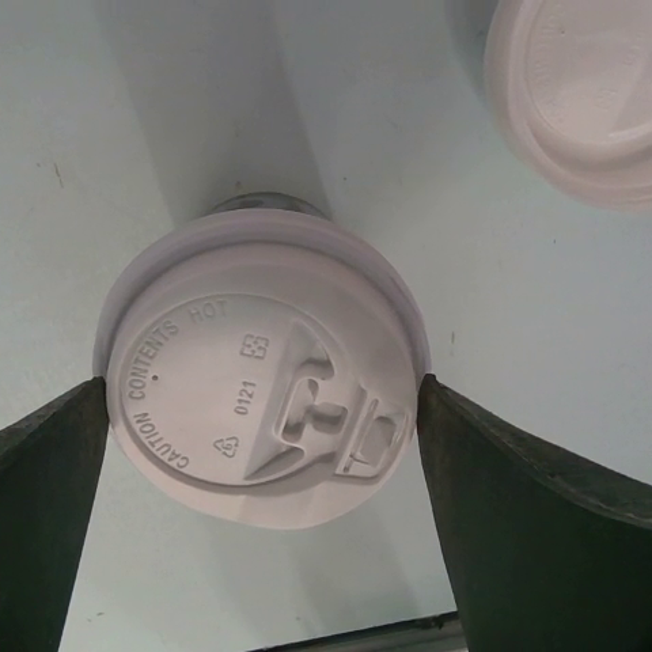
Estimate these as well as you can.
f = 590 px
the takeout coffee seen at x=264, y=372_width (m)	0.08
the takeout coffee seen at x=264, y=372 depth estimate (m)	0.14
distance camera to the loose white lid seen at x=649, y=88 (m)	0.19
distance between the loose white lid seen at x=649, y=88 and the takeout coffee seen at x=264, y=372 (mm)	159
